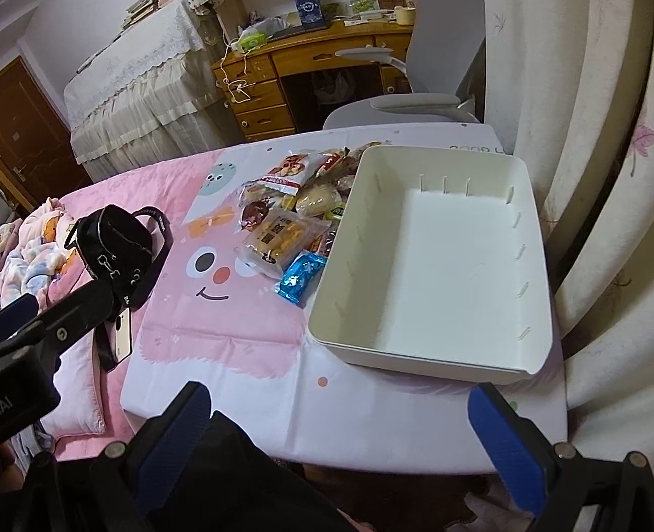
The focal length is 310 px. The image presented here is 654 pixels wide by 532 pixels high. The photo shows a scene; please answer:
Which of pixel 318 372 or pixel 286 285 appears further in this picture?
pixel 286 285

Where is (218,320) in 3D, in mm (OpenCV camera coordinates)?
(-167, 81, 444)

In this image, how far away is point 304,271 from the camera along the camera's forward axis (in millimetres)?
425

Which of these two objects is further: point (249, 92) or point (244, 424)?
point (249, 92)

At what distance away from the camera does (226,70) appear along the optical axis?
4.215 feet

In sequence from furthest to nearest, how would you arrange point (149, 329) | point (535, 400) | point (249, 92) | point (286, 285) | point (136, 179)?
point (249, 92)
point (136, 179)
point (149, 329)
point (286, 285)
point (535, 400)

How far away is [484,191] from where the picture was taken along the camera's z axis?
442mm

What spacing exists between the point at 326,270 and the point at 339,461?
0.717ft

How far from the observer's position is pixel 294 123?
1.549 m

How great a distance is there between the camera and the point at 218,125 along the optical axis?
61.50 inches

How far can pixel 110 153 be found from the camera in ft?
5.705

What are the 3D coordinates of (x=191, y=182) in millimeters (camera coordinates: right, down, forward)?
(-453, -287, 939)

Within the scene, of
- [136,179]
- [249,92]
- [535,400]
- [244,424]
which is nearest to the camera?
[535,400]

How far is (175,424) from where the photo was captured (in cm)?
8.0

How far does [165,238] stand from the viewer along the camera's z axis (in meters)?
0.807

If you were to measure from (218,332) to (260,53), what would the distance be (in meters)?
1.365

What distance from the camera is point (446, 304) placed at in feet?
1.206

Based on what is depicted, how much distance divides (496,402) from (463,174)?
424 mm

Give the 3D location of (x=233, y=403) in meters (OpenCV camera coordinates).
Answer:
(-0.126, 0.179, 0.365)

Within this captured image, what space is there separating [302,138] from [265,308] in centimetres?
43.5

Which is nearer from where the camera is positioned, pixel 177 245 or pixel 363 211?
pixel 363 211

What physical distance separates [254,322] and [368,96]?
167.9 centimetres

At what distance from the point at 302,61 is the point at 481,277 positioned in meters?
1.327
